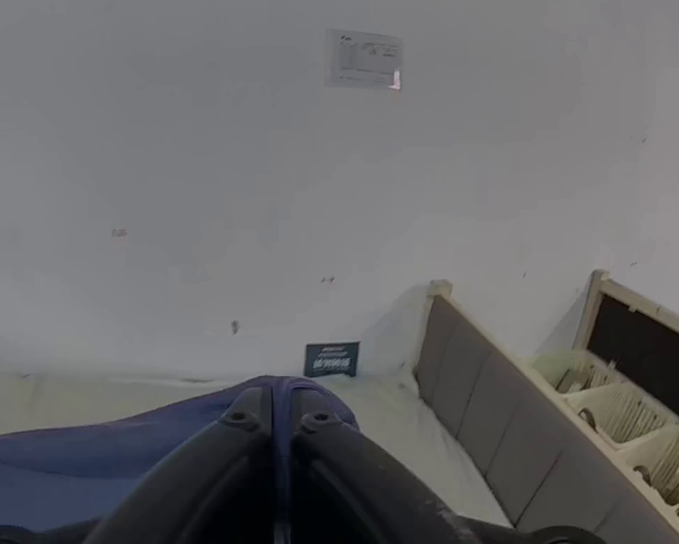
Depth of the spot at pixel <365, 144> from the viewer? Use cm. Around 107.5 cm.
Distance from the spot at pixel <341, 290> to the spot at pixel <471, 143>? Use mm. They're about 608 mm apart.
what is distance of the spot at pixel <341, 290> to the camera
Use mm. Roughly 1208 mm from the viewpoint.
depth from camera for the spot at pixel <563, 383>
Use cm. It's roughly 152.5 cm from the lens.
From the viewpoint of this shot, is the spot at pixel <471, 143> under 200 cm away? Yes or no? Yes
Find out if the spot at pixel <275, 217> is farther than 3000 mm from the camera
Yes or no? No
